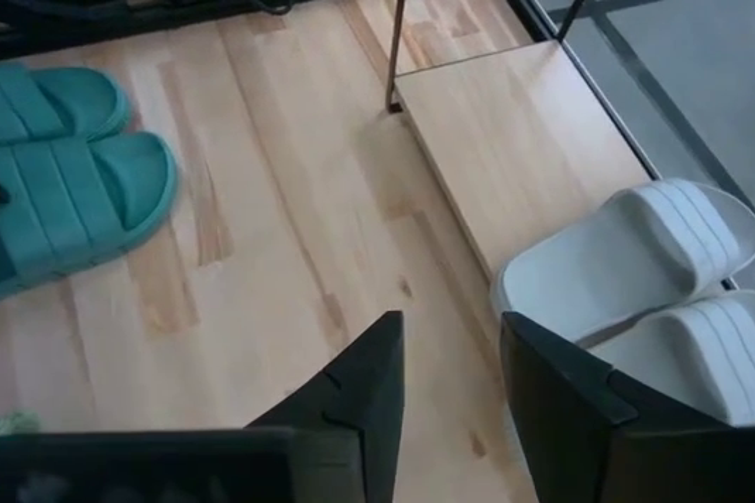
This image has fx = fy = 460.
If you sort the pale grey rubbery slide sandal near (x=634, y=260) and the teal slide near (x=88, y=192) by x ascending, which is at index 0, the pale grey rubbery slide sandal or the teal slide? -> the teal slide
Facing the camera, which way do I nudge the teal slide so it gets nearer the pale grey rubbery slide sandal, my left or right? -> left
